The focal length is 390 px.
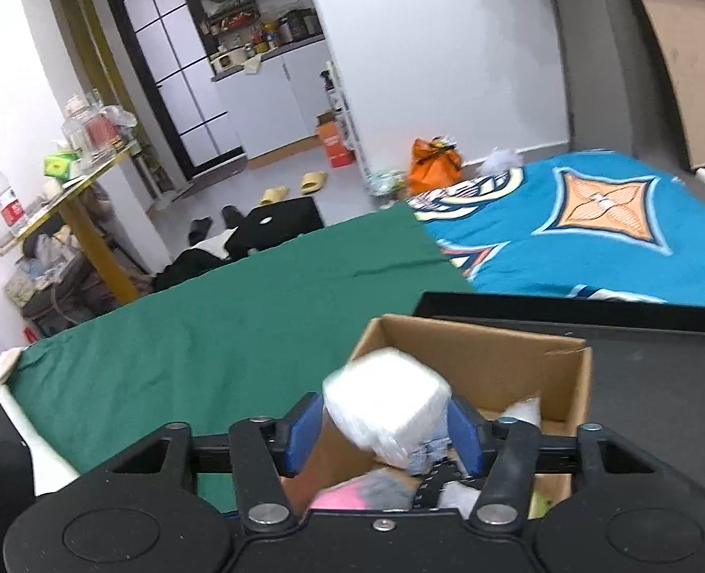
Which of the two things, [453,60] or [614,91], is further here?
[453,60]

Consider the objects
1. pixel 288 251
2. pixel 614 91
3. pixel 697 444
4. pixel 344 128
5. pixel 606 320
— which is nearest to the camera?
pixel 697 444

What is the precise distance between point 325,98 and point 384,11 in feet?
3.961

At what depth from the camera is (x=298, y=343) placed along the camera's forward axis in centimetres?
42.2

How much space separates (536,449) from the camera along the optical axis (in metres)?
0.074

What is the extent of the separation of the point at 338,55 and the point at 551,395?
1308 mm

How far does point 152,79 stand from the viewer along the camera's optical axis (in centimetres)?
239.5

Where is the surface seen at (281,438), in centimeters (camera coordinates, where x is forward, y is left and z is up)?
(9.4, 1.9, -3.9)

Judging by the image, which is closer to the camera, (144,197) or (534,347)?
(534,347)

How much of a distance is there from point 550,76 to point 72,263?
6.238 feet

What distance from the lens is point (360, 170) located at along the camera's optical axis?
1.846 metres

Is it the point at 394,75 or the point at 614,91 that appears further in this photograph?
the point at 394,75

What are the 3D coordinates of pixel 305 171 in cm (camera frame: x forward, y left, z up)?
(212.2, 27.3, 65.1)

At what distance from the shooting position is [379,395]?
0.123 m

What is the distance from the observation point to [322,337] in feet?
1.368

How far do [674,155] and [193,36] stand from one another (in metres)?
2.961

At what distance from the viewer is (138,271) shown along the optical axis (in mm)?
1499

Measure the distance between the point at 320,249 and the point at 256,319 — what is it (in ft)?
0.463

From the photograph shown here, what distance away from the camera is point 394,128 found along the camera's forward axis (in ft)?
4.408

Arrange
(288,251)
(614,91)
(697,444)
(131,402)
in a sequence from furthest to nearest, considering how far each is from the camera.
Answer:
(614,91)
(288,251)
(131,402)
(697,444)

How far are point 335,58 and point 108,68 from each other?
7.356 ft

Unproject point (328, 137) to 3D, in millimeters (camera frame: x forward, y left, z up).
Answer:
(1897, 134, 767)

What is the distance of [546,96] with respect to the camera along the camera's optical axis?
1.264 m
